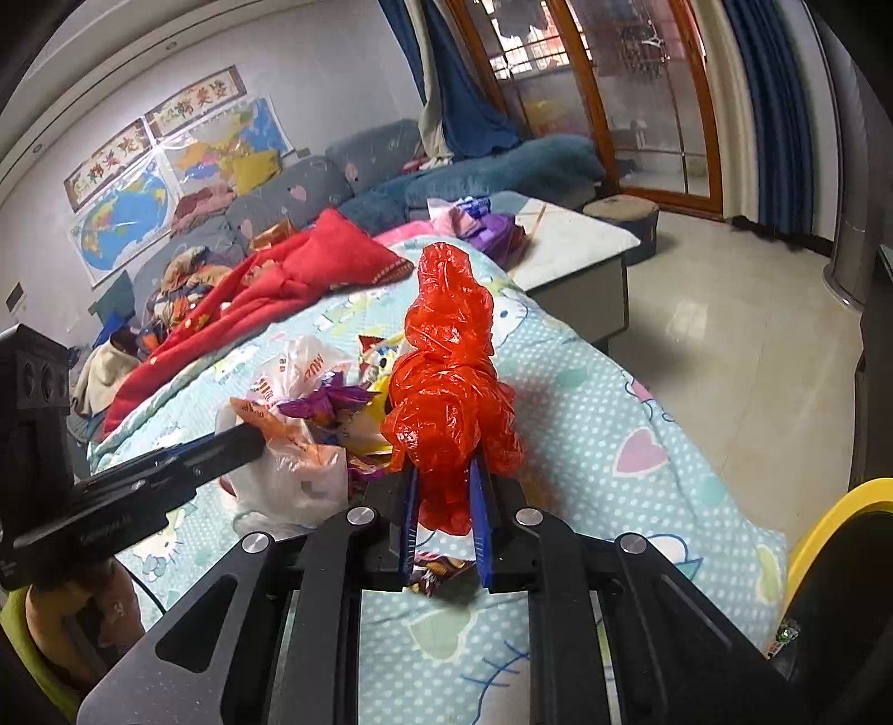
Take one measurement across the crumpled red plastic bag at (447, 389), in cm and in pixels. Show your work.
True span: about 4.5 cm
Opposite edges: (389, 402), (498, 378)
Apparent span = sqrt((498 - 389)^2 + (402 - 378)^2) = 112 px
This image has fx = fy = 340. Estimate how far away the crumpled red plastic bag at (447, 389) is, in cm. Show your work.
Depth = focal length * true span / apparent span = 340 * 4.5 / 112 = 13.7 cm
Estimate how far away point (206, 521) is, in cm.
21.6
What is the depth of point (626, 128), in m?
1.541
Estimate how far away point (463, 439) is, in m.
0.106
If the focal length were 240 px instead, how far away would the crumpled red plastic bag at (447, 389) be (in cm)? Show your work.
Depth = focal length * true span / apparent span = 240 * 4.5 / 112 = 9.6 cm
